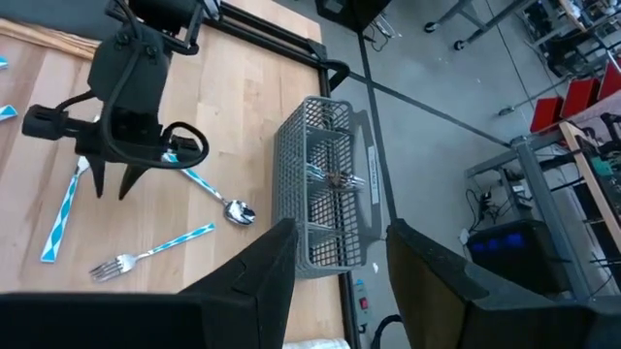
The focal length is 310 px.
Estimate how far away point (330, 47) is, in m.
2.438
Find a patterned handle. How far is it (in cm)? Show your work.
Pixel: (50, 250)
Edges: (47, 262), (76, 174)
Span in pixels = sqrt((76 - 47)^2 + (262 - 174)^2) = 93 px
Real span: about 12.3 cm
Distance = focal length * real span / span in pixels = 310 * 12.3 / 93 = 41.0 cm
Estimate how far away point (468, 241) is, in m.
2.330
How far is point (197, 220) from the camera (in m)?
0.520
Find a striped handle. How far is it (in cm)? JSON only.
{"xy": [208, 228], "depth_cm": 52.0}
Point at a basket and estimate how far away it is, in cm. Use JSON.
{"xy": [315, 135], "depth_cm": 59.6}
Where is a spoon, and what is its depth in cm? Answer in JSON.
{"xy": [240, 214], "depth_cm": 55.3}
